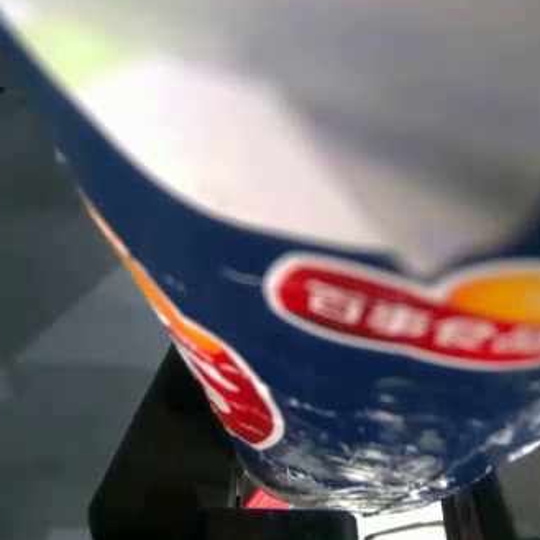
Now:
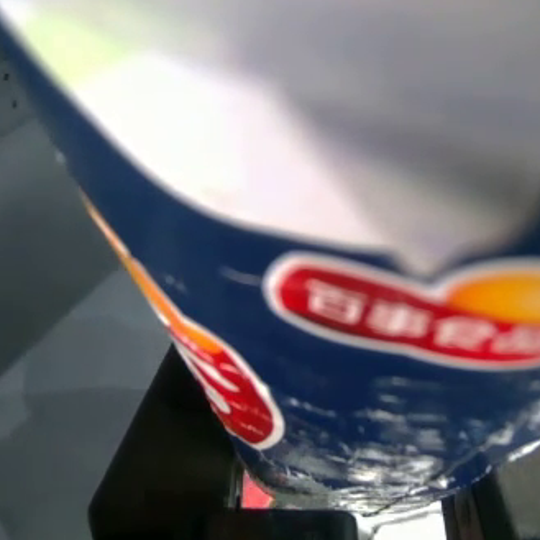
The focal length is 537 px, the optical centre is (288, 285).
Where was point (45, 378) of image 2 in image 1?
[46, 366]
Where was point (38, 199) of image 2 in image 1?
[48, 177]
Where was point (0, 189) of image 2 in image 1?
[9, 164]
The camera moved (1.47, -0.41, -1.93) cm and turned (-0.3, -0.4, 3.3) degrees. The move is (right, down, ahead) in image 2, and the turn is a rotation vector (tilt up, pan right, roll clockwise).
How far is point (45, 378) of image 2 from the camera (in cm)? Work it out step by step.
Same point in image 1: (46, 366)
Lens distortion: small
Corrected for the turn = (46, 366) rotated by (0.3, 0.4, -3.3) degrees = (56, 377)
Shift in x = 56 − 45 = 11 px
Pixels from centre = 56 − 288 = -232 px
Depth = (focal length × move right − pixels from centre × move ahead) ÷ shift = (537 × 1.47 − (-232) × (-1.93)) ÷ 11 = (789.39 − 447.76) ÷ 11 = 341.63 ÷ 11 = 31.1 cm
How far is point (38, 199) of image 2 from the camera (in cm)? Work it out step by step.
Same point in image 1: (48, 177)
Lens distortion: small
Corrected for the turn = (48, 177) rotated by (0.3, 0.4, -3.3) degrees = (46, 188)
Shift in y = 188 − 199 = -11 px
Pixels from centre = 188 − 285 = -97 px
Depth = (focal length × move down − pixels from centre × move ahead) ÷ shift = (537 × (-0.41) − (-97) × (-1.93)) ÷ (-11) = (-220.17 − 187.21) ÷ (-11) = -407.38 ÷ (-11) = 37.0 cm
